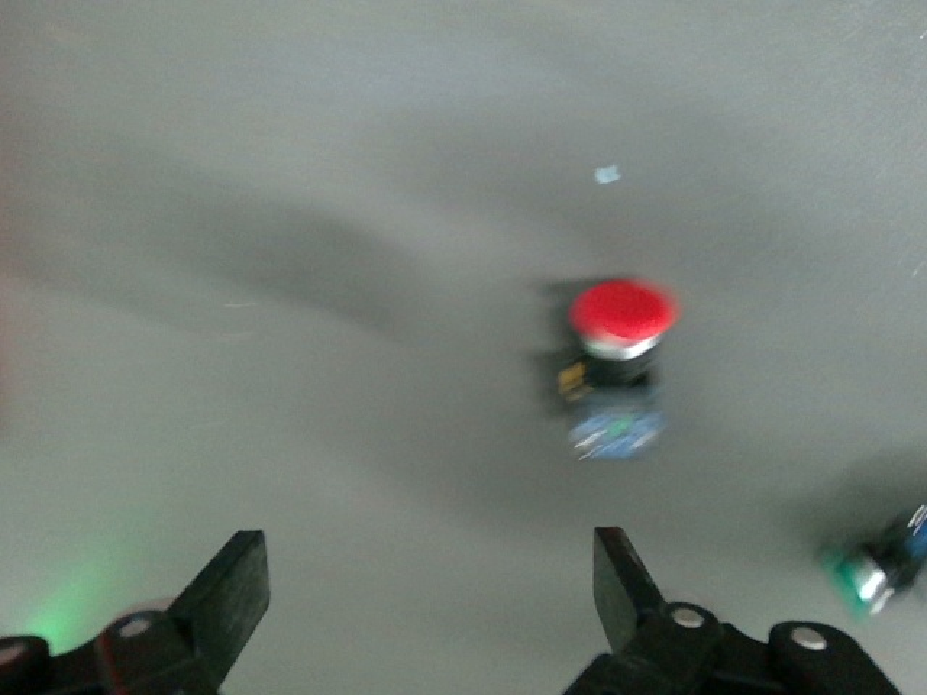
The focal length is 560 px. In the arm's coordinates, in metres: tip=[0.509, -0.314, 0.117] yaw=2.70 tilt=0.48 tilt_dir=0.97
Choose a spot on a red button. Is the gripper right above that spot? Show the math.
Red button: at (623, 310)
Where the gripper would land: (465, 348)
Gap right in the image ≈ 0.067 m
Gap up in the image ≈ 0.031 m
Image right, in the arm's axes = (cos(yaw), sin(yaw)) = (cos(2.70), sin(2.70)) = (-0.904, 0.427)
Image up, in the arm's axes = (-sin(yaw), cos(yaw)) = (-0.427, -0.904)
Move = gap right × image right + gap up × image up = 0.067 × (-0.904, 0.427) + 0.031 × (-0.427, -0.904) = (-0.074, 0.001) m
Goal = tip + move = (0.509, -0.314) + (-0.074, 0.001) = (0.435, -0.313) m
Length of the move = √((-0.074)² + 0.001²) = 0.074 m
Lined up (within 0.02 m)? 0.074 ≥ 0.02, so no
